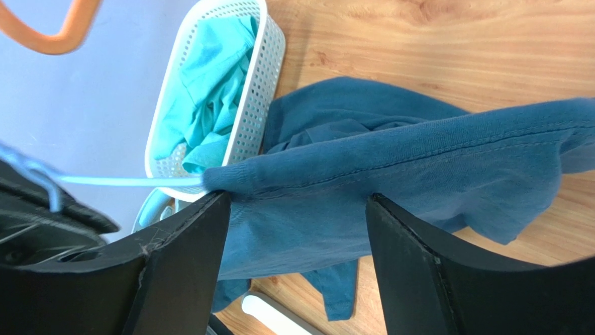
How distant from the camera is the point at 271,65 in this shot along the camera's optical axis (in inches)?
20.57

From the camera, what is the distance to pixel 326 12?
20.54 inches

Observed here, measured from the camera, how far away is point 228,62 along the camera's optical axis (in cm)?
50.5

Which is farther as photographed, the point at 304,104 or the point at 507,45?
the point at 304,104

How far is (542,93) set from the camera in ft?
1.085

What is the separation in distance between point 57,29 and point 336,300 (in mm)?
631

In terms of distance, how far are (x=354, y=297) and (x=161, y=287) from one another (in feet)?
1.223

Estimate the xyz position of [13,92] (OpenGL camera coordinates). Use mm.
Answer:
(-472, 124, -528)

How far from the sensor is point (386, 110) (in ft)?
1.385

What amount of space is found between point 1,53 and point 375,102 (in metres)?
0.587

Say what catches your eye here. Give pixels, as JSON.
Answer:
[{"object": "hanger wire", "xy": [130, 181]}]

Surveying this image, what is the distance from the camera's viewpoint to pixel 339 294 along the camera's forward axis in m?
0.417

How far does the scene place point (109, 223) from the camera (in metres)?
0.176

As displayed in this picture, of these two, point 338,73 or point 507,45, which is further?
point 338,73

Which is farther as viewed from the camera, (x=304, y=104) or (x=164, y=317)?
(x=304, y=104)

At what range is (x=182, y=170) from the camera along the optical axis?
0.577 m

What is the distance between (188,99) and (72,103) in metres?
0.268

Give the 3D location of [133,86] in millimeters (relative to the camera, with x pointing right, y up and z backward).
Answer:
(-338, 167, -660)
